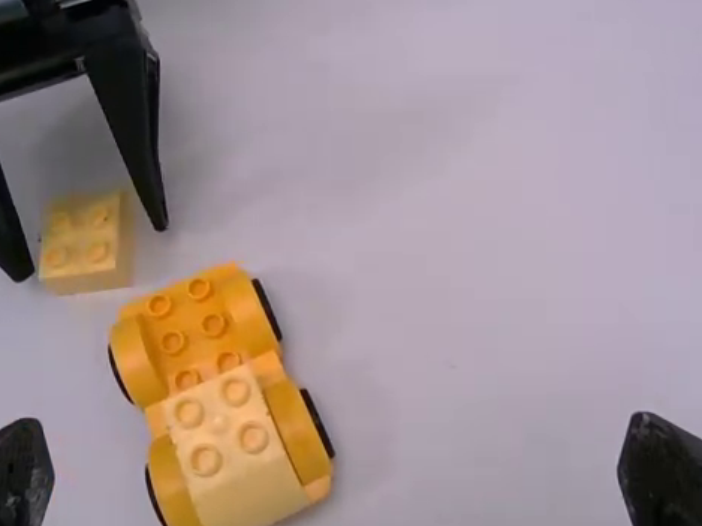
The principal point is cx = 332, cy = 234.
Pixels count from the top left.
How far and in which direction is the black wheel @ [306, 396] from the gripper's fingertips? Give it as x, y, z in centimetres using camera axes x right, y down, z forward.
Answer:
(-1.0, 2.2, 11.3)
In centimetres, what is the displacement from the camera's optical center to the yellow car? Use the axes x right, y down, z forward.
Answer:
(-2.8, 6.8, 18.3)
